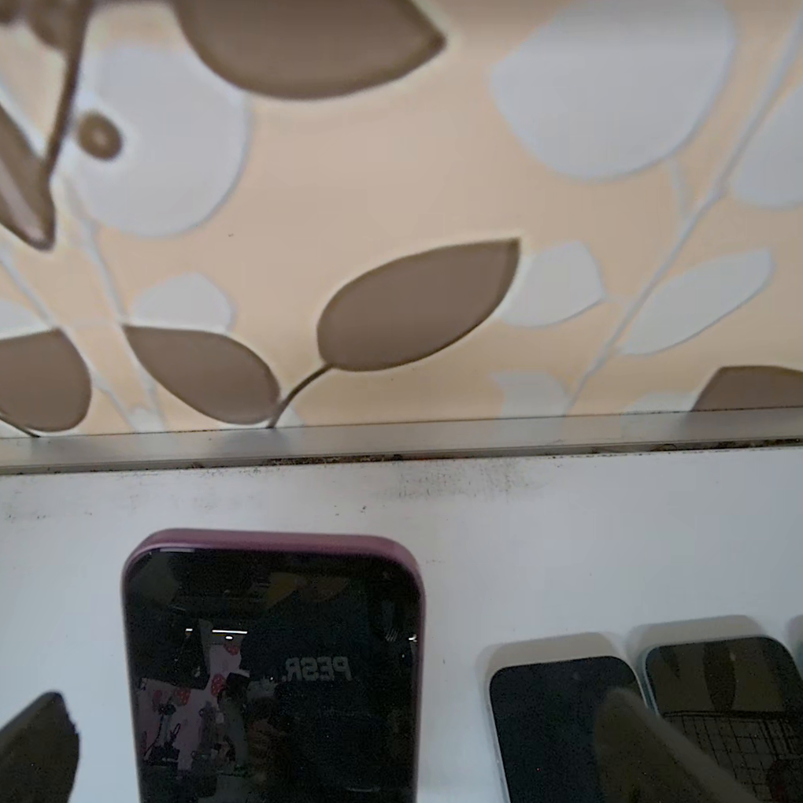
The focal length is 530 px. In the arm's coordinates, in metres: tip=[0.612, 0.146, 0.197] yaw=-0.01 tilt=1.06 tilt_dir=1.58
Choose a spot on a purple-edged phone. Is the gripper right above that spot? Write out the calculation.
Purple-edged phone: at (272, 627)
Where the gripper would land: (336, 741)
Error right in the image ≈ -0.013 m
Error up in the image ≈ 0.020 m
Image right, in the arm's axes = (cos(yaw), sin(yaw)) = (cos(-0.01), sin(-0.01)) = (1.000, -0.010)
Image up, in the arm's axes = (-sin(yaw), cos(yaw)) = (0.010, 1.000)
Move = error right × image right + error up × image up = -0.013 × (1.000, -0.010) + 0.020 × (0.010, 1.000) = (-0.013, 0.020) m
New position = tip + move = (0.612, 0.146) + (-0.013, 0.020) = (0.599, 0.166) m
Distance to move = √((-0.013)² + 0.020²) = 0.024 m
Lined up (within 0.02 m)? 0.024 ≥ 0.02, so no
